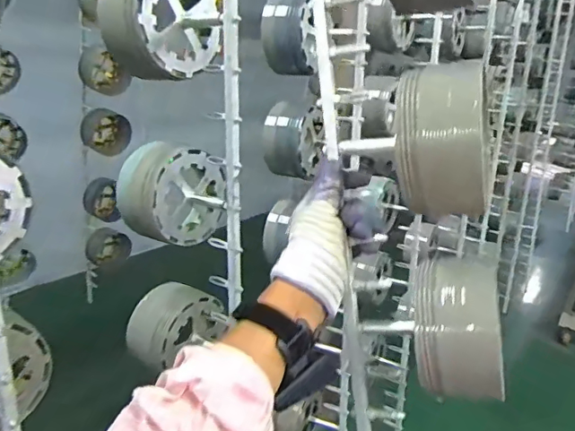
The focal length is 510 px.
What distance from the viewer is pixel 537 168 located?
2.174 metres

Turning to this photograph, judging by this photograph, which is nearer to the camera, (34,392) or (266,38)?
(34,392)

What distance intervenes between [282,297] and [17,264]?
4.815 ft

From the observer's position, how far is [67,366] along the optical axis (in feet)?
6.085

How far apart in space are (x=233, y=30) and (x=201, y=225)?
0.272 meters

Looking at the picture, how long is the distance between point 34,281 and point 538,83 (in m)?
2.368

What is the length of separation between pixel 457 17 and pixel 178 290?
3.227ft

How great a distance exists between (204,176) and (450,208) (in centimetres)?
38.8

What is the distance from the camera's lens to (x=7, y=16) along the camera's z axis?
185.5 cm

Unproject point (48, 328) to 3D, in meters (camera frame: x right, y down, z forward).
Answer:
(-0.846, 0.406, 1.872)

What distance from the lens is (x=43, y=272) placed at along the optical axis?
2.413 m

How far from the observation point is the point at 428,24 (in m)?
1.107

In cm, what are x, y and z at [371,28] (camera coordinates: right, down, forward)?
(17.5, -38.4, 104.0)

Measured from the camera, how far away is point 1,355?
45.5cm

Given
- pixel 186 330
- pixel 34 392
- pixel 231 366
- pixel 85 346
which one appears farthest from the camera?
pixel 85 346

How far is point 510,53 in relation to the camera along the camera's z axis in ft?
5.193

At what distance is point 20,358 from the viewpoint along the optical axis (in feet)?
1.832

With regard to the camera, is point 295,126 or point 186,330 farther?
point 295,126

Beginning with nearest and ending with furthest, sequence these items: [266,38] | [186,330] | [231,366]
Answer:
[231,366] < [186,330] < [266,38]

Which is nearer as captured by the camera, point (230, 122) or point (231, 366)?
point (231, 366)

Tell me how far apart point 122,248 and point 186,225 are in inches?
47.91

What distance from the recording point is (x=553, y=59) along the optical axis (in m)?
1.934

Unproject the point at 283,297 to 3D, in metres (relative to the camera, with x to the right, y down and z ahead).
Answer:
(-0.002, 0.075, 0.457)
